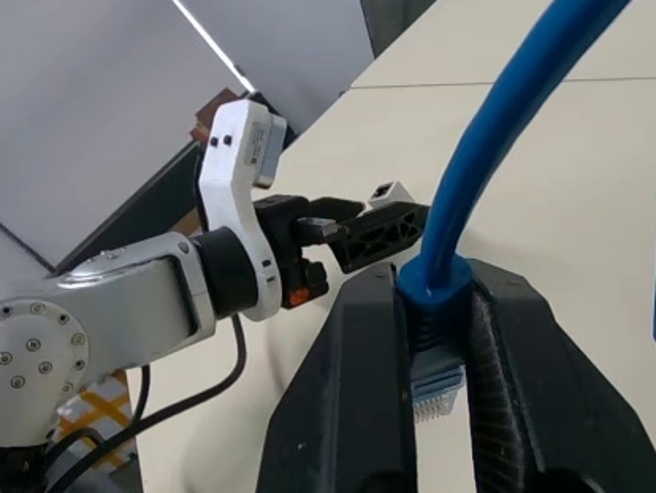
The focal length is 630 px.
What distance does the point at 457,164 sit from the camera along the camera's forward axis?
70 millimetres

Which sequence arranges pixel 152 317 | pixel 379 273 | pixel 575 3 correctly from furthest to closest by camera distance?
pixel 152 317 → pixel 379 273 → pixel 575 3

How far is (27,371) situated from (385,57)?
1.824ft

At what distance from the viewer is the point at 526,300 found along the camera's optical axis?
7.7cm

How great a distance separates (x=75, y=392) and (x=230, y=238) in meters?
0.104

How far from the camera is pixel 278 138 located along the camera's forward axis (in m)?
0.344

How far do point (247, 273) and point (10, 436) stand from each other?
131 mm

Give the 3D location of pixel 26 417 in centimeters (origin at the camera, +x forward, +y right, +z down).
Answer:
(28.5, -13.3, 7.6)

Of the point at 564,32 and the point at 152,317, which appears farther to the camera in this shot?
the point at 152,317

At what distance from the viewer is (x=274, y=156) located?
13.60 inches

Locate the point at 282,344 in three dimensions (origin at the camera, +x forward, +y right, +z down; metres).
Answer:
(0.412, -0.029, 0.064)

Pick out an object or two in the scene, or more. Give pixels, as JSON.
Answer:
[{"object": "clear plug", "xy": [438, 387]}]

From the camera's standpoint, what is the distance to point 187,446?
0.405 meters

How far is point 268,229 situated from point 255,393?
112 mm

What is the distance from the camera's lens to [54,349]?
0.284m

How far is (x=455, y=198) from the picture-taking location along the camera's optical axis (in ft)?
0.238

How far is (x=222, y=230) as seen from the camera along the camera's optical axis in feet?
1.109
